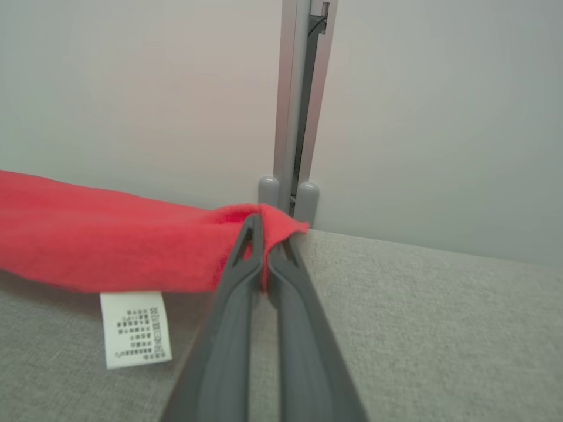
distance from camera to the spot at <186, 148>? Round it.
Around 51 centimeters.

What is the depth value of the metal post at pixel <296, 88>? Round it.
About 42 centimeters from the camera.

Between the spot at <259, 93> and the metal post at pixel <296, 88>, how far is it? Round it.
6 centimeters

